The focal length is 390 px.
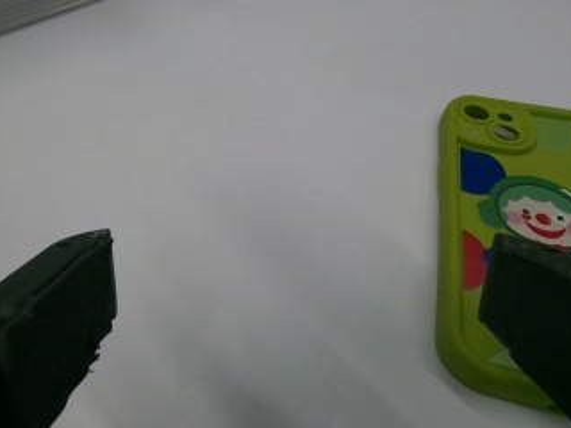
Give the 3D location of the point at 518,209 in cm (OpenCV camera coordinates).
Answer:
(9.6, -0.2, 16.7)

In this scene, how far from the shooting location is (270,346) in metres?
0.138

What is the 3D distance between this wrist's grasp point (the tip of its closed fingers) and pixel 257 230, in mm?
58

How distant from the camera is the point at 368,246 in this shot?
0.539ft

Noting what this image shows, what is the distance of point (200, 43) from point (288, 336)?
0.214m

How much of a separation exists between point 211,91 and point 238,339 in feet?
0.502

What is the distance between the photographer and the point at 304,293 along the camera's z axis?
0.495ft

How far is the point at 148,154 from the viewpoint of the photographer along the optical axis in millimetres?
198

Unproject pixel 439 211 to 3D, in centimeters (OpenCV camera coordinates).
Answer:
(6.8, -0.1, 17.5)

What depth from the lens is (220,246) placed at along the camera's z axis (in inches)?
6.43

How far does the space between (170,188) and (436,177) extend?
0.127 meters

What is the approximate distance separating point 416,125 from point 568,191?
0.074 meters

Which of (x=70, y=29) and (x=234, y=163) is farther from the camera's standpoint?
(x=70, y=29)

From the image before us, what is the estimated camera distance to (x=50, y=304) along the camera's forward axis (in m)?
0.062

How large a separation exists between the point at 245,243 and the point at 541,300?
11.0cm

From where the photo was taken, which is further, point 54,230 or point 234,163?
point 234,163

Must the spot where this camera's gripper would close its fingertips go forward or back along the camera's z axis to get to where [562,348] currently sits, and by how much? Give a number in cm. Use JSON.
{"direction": "back", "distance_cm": 3.8}

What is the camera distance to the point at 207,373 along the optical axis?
132mm

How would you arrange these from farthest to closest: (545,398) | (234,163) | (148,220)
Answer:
(234,163) → (148,220) → (545,398)

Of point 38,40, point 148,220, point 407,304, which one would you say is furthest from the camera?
point 38,40

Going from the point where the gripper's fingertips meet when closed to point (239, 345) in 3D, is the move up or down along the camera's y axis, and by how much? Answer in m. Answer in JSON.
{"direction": "down", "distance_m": 0.039}

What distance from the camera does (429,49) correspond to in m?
0.259

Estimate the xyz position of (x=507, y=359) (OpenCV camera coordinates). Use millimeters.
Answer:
(71, 46, 128)

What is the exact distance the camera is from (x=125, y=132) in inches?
8.19

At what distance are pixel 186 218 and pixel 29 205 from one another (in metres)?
0.078

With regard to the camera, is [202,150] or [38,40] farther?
[38,40]

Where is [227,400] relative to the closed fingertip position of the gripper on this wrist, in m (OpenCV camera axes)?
(-0.020, 0.053, 0.014)
